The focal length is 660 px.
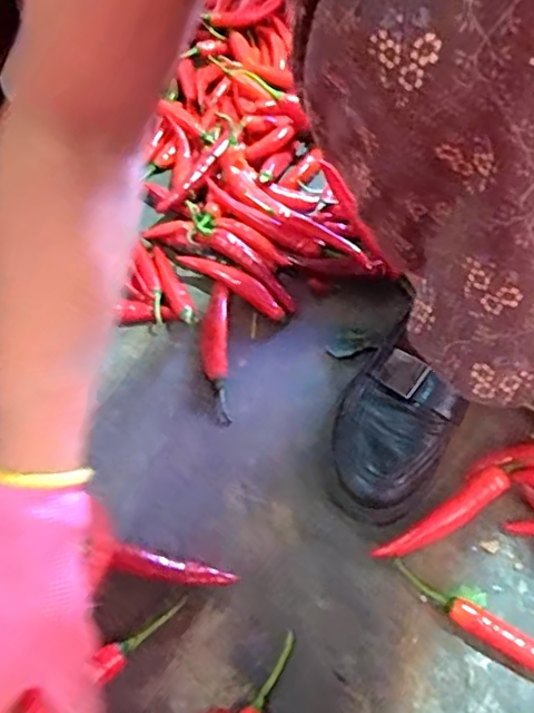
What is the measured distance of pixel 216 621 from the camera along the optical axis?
0.451 m

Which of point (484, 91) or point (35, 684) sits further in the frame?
point (35, 684)

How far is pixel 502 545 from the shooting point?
1.616 ft

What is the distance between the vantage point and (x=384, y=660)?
44.5 cm

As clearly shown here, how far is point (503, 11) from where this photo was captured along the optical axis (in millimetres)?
164

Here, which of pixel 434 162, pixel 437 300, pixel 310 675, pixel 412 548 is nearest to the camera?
pixel 434 162

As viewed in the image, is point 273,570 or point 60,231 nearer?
point 60,231

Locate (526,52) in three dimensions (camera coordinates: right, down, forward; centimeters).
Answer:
(6.6, -7.6, 16.7)

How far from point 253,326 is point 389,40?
41.8 cm

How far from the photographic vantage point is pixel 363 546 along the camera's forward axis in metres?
0.481

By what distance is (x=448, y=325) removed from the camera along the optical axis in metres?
0.248

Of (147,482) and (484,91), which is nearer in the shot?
(484,91)

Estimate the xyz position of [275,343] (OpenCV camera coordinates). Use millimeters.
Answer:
(7, -11, 592)

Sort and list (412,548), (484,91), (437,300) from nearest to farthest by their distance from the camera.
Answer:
1. (484,91)
2. (437,300)
3. (412,548)

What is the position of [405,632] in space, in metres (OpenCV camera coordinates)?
(0.095, 0.188, 0.457)

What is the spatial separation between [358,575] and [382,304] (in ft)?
0.787

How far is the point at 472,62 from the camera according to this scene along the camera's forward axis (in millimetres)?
175

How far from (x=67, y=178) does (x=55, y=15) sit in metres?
0.069

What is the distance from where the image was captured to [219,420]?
1.766 feet

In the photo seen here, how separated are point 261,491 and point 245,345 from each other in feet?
0.460

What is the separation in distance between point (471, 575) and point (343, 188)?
37.0cm

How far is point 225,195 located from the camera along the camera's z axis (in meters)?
0.632

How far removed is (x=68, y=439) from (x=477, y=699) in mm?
316
